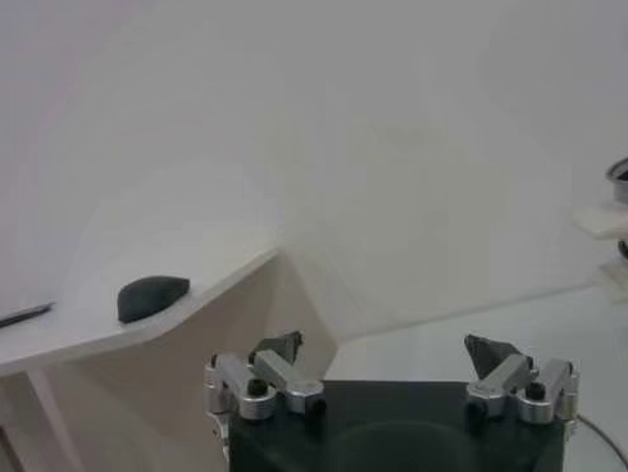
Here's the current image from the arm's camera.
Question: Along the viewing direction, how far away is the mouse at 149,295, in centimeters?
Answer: 48.7 centimeters.

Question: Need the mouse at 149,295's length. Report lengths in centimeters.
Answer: 9.0 centimeters.

